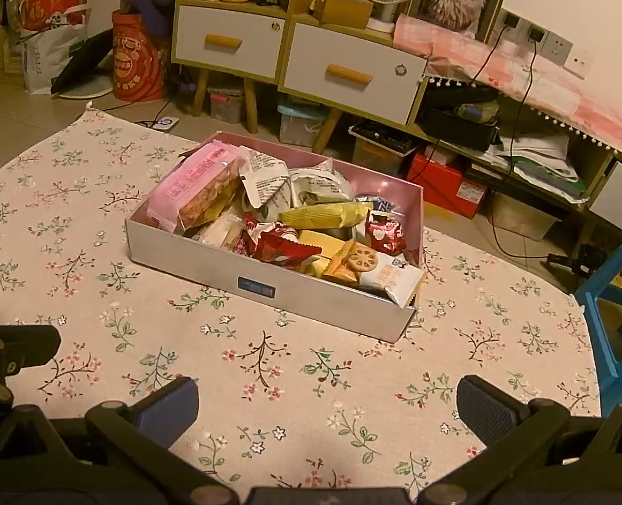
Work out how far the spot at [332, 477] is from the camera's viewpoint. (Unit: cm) about 23.3 centimetres
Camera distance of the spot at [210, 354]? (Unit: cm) about 28.6 centimetres
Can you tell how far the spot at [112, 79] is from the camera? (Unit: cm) about 144.8 centimetres
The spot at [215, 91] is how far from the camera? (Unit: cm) about 120.6 centimetres
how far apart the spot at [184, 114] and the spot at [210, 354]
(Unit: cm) about 118.6 centimetres
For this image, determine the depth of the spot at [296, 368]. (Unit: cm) about 29.3 centimetres
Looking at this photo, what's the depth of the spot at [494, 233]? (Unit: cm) about 105.3 centimetres
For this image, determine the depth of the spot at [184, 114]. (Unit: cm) about 127.1 centimetres
